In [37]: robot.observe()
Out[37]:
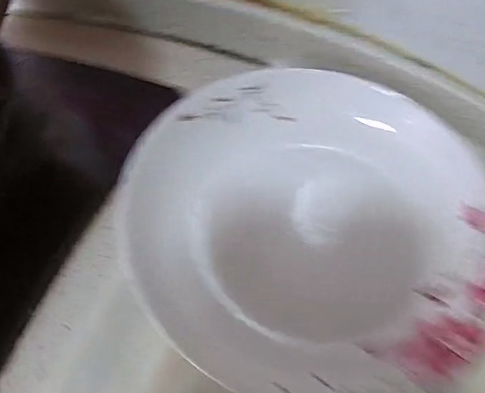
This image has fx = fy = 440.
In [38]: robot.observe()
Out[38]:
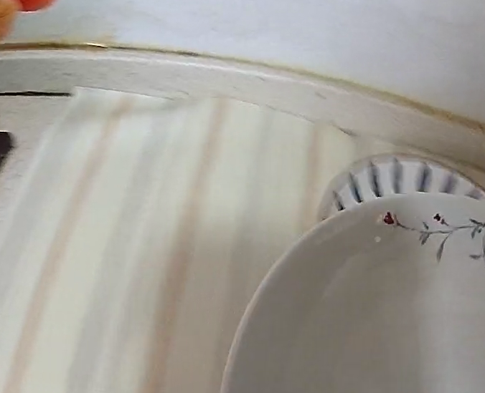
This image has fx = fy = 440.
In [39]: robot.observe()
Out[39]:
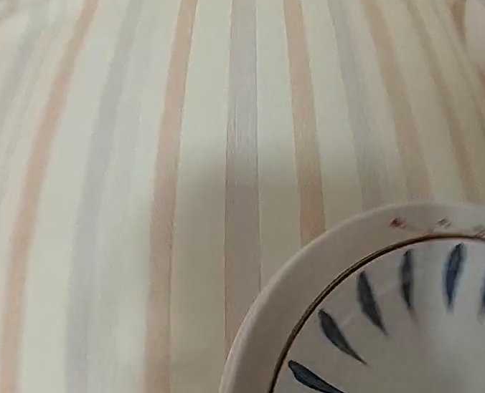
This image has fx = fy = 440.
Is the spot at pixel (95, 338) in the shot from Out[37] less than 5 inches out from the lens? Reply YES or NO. NO
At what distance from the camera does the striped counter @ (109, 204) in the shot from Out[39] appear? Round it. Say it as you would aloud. Nine inches
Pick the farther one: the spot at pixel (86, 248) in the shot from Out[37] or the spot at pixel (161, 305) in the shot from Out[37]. The spot at pixel (86, 248) in the shot from Out[37]
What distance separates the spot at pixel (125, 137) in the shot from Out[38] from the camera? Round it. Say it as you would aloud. Thirteen inches
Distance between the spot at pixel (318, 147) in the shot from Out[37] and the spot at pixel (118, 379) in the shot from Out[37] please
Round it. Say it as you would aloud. Seven inches
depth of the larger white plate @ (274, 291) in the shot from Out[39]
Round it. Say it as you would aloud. Six inches
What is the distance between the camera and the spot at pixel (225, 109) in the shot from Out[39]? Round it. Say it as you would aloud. Ten inches
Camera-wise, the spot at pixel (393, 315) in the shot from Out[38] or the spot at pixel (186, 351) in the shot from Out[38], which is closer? The spot at pixel (393, 315) in the shot from Out[38]
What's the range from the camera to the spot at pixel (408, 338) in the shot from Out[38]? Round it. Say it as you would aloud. Six inches
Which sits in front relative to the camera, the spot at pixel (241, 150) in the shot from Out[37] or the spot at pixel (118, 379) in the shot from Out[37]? The spot at pixel (118, 379) in the shot from Out[37]
